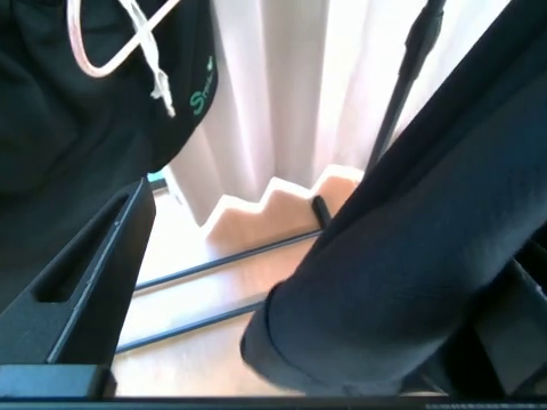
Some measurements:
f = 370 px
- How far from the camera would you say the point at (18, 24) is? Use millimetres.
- Approximately 237 millimetres.
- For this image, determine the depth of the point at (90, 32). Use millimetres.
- Approximately 282 millimetres.
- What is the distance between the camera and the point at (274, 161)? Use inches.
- Approximately 45.2 inches.
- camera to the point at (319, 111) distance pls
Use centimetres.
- Approximately 89.7 centimetres.
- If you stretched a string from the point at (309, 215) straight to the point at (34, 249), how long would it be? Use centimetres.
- Approximately 96.2 centimetres.
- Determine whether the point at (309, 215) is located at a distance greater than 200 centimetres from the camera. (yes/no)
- No.
